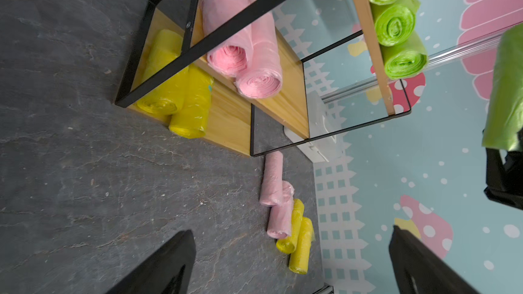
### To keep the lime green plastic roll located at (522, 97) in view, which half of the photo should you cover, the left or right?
left

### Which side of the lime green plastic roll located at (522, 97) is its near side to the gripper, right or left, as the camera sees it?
left

